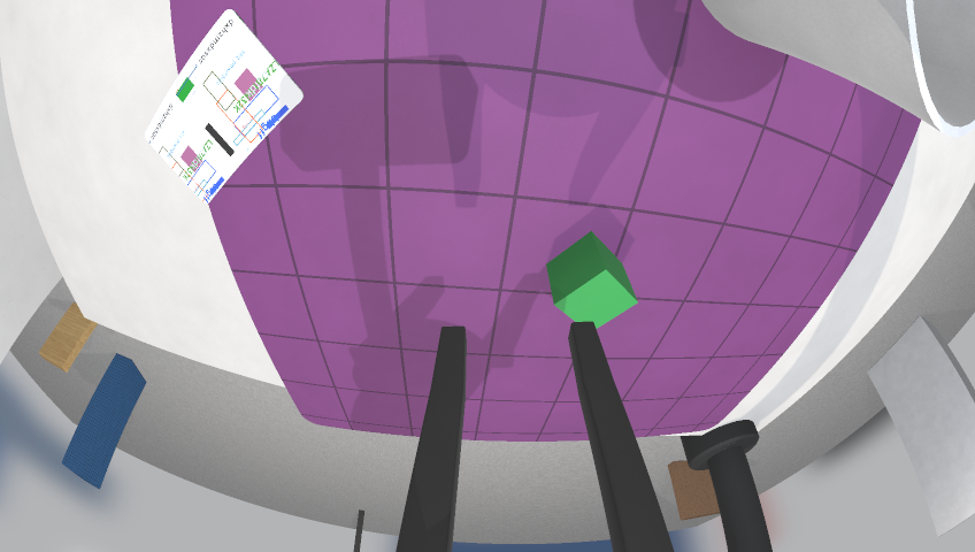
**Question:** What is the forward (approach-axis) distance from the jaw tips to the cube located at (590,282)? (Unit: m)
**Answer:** 0.024m

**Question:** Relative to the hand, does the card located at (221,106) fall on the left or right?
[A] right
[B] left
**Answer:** B

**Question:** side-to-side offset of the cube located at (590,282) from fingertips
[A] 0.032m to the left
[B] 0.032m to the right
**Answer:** B

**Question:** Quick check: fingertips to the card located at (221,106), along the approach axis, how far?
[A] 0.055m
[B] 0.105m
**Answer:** A

